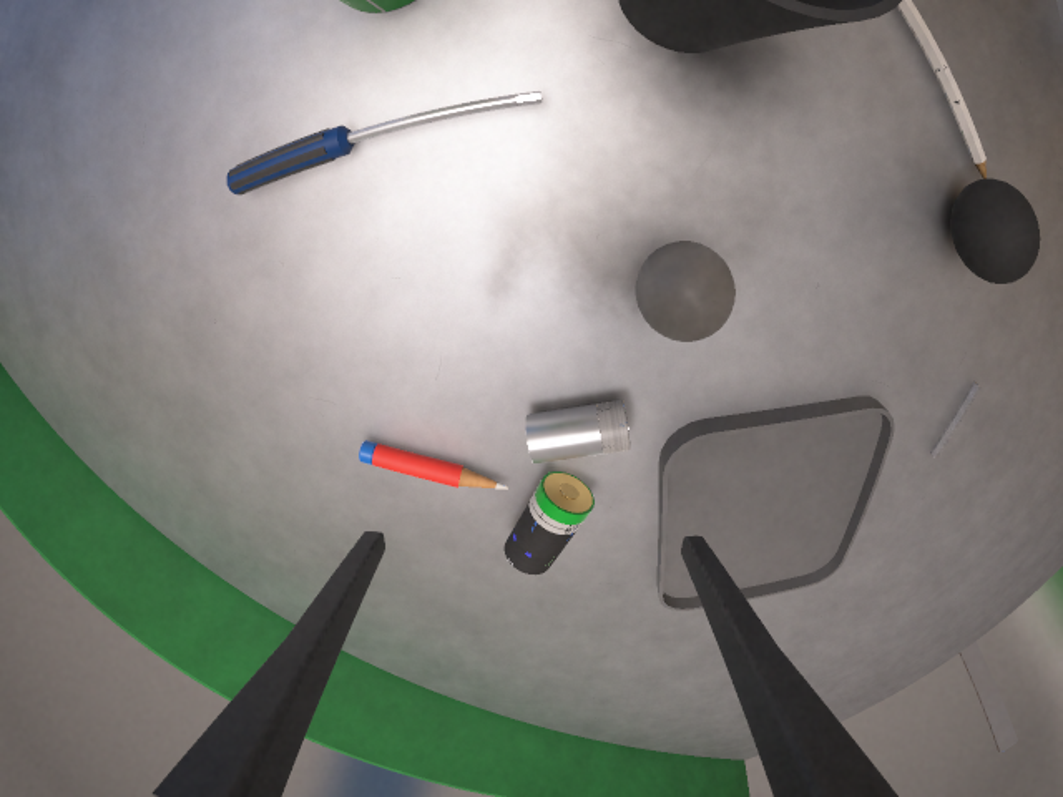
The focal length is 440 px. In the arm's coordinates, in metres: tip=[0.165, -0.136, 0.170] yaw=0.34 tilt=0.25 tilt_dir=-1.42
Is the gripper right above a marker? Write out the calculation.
Marker: pixel (422, 467)
Going straight down, the gripper lands at: (548, 338)
Gap right in the image: about -0.069 m
Gap up in the image: about -0.076 m
Image right, in the arm's axes = (cos(yaw), sin(yaw)) = (cos(0.34), sin(0.34)) = (0.943, 0.333)
Image up, in the arm's axes = (-sin(yaw), cos(yaw)) = (-0.333, 0.943)
Move = gap right * image right + gap up * image up = -0.069 * (0.943, 0.333) + (-0.076) * (-0.333, 0.943) = (-0.040, -0.095) m
New position = tip + move = (0.165, -0.136) + (-0.040, -0.095) = (0.125, -0.231) m
Length of the move = sqrt((-0.040)^2 + (-0.095)^2) = 0.103 m
Lined up (within 0.02 m)? 0.103 >= 0.02, so no
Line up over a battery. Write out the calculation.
Battery: pixel (577, 432)
Going straight down, the gripper lands at: (548, 338)
Gap right in the image: about 0.015 m
Gap up in the image: about -0.038 m
Image right, in the arm's axes = (cos(yaw), sin(yaw)) = (cos(0.34), sin(0.34)) = (0.943, 0.333)
Image up, in the arm's axes = (-sin(yaw), cos(yaw)) = (-0.333, 0.943)
Move = gap right * image right + gap up * image up = 0.015 * (0.943, 0.333) + (-0.038) * (-0.333, 0.943) = (0.027, -0.031) m
New position = tip + move = (0.165, -0.136) + (0.027, -0.031) = (0.192, -0.167) m
Length of the move = sqrt(0.027^2 + (-0.031)^2) = 0.041 m
Already lined up (within 0.02 m)? 0.041 >= 0.02, so no
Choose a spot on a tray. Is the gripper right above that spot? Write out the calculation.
Tray: pixel (769, 493)
Going straight down, the gripper lands at: (548, 338)
Gap right in the image: about 0.147 m
Gap up in the image: about -0.098 m
Image right, in the arm's axes = (cos(yaw), sin(yaw)) = (cos(0.34), sin(0.34)) = (0.943, 0.333)
Image up, in the arm's axes = (-sin(yaw), cos(yaw)) = (-0.333, 0.943)
Move = gap right * image right + gap up * image up = 0.147 * (0.943, 0.333) + (-0.098) * (-0.333, 0.943) = (0.171, -0.043) m
New position = tip + move = (0.165, -0.136) + (0.171, -0.043) = (0.336, -0.179) m
Length of the move = sqrt(0.171^2 + (-0.043)^2) = 0.176 m
Lined up (within 0.02 m)? 0.176 >= 0.02, so no
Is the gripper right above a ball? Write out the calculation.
Ball: pixel (685, 291)
Going straight down, the gripper lands at: (548, 338)
Gap right in the image: about 0.051 m
Gap up in the image: about 0.040 m
Image right, in the arm's axes = (cos(yaw), sin(yaw)) = (cos(0.34), sin(0.34)) = (0.943, 0.333)
Image up, in the arm's axes = (-sin(yaw), cos(yaw)) = (-0.333, 0.943)
Move = gap right * image right + gap up * image up = 0.051 * (0.943, 0.333) + 0.040 * (-0.333, 0.943) = (0.035, 0.055) m
New position = tip + move = (0.165, -0.136) + (0.035, 0.055) = (0.200, -0.081) m
Length of the move = sqrt(0.035^2 + 0.055^2) = 0.065 m
Lined up (within 0.02 m)? 0.065 >= 0.02, so no
